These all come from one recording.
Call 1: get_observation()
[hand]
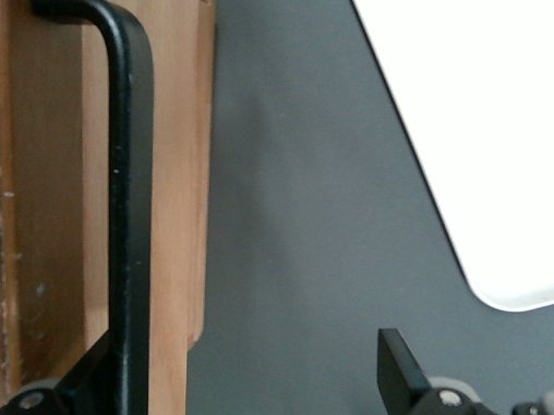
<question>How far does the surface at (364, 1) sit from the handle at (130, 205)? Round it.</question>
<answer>12 inches</answer>
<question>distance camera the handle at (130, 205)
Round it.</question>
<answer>5 inches</answer>
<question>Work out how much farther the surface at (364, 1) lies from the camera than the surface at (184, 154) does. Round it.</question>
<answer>5 inches</answer>
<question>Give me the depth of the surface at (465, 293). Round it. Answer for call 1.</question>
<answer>15 inches</answer>
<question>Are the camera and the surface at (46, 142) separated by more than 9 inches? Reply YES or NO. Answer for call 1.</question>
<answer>NO</answer>
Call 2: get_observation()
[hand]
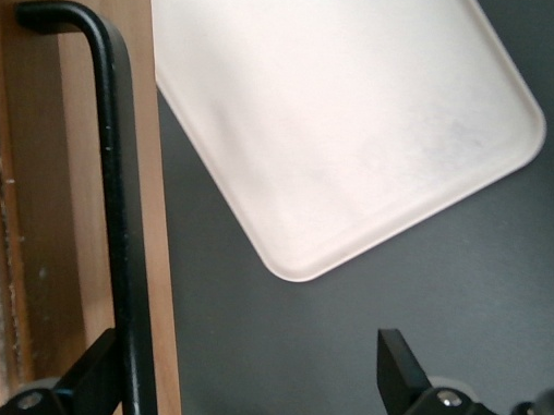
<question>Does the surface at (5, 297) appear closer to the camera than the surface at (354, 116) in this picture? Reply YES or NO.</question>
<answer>YES</answer>
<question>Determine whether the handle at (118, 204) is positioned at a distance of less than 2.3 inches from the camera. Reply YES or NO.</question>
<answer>NO</answer>
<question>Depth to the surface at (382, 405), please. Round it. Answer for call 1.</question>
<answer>16 inches</answer>
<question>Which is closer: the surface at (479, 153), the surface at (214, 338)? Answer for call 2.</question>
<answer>the surface at (479, 153)</answer>
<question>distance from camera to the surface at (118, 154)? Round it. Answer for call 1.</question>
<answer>4 inches</answer>
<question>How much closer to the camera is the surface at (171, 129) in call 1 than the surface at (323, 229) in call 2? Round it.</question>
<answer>8 inches</answer>
